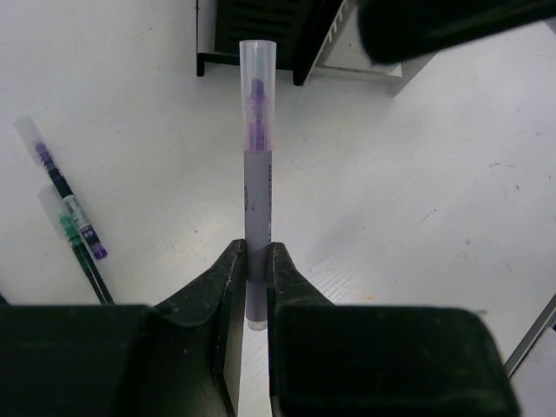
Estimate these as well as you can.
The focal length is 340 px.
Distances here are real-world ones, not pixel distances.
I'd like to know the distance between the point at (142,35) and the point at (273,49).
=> 279 millimeters.
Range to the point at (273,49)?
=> 121 millimeters.
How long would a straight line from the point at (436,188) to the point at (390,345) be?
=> 372 millimeters.
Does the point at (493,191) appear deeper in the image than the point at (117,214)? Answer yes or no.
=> Yes.
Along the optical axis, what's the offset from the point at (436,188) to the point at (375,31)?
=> -303 millimeters.
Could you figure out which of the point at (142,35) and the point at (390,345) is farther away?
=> The point at (142,35).
